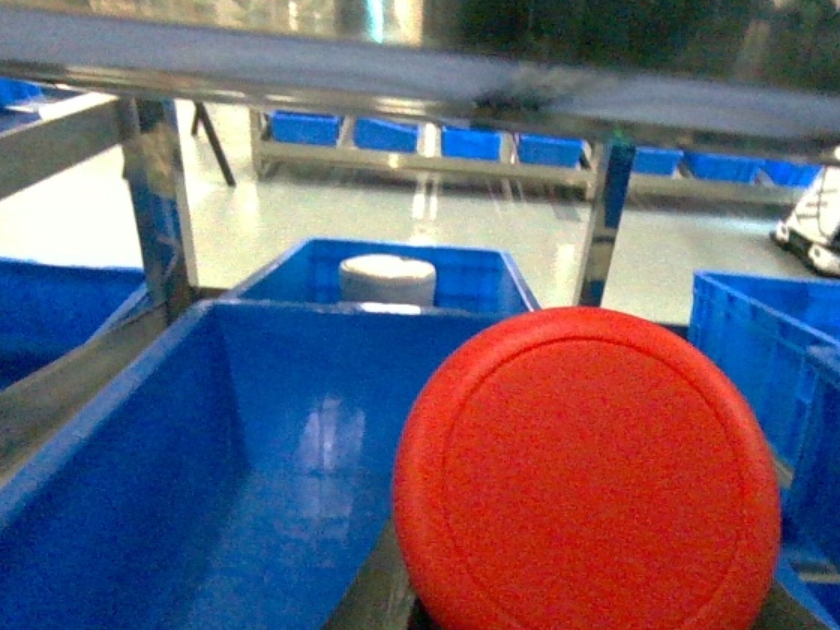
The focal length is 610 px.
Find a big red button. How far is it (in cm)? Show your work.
Position in the image: (587, 491)
Endpoints: (393, 492), (777, 492)
Apparent size = 777 − 393 = 384 px
Physical size ≈ 4.1 cm
Depth = focal length × physical size ÷ apparent size = 610 × 4.1 ÷ 384 = 6.5 cm
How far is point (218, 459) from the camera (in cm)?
53.0
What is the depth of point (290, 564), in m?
0.483
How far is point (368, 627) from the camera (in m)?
0.062
